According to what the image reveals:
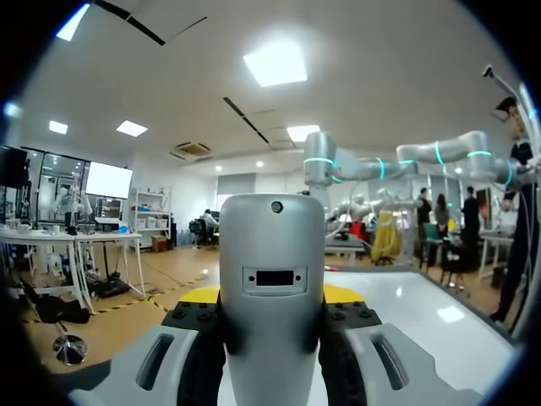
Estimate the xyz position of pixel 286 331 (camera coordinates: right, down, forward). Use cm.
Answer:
(0.5, 5.5, 6.6)

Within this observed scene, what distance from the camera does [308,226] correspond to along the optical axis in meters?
0.076

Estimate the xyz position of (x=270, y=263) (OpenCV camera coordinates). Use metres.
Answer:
(-0.002, 0.022, 0.070)

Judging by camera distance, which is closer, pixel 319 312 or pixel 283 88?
pixel 319 312

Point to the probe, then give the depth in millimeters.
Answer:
[272,255], 70 millimeters

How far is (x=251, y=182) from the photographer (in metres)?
5.528

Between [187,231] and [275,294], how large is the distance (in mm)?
5600

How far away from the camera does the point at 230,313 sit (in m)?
0.071

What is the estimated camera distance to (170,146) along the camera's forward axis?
3.612m

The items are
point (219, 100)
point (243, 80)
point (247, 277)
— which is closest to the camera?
point (247, 277)

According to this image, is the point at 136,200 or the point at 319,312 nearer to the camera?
the point at 319,312

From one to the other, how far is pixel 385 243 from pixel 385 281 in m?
3.204

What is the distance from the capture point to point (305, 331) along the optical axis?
69 millimetres

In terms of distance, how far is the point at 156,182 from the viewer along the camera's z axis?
162.04 inches

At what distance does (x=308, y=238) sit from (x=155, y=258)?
399.4cm

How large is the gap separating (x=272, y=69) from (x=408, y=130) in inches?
106.62

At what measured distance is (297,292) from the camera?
0.229ft

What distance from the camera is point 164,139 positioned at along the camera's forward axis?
124.84 inches
